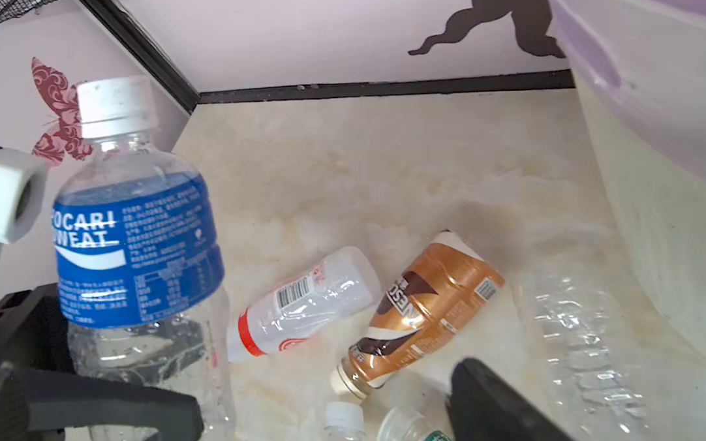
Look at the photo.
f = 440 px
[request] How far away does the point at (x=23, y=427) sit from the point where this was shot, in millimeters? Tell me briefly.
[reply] That's 89 mm.
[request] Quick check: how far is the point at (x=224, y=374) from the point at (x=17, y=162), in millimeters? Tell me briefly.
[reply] Around 119 mm.
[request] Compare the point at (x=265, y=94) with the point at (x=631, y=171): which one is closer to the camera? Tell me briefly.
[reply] The point at (x=631, y=171) is closer to the camera.
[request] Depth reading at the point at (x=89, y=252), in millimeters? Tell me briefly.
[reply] It's roughly 145 mm from the lens.
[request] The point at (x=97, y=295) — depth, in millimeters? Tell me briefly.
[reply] The point at (x=97, y=295) sits about 150 mm away.
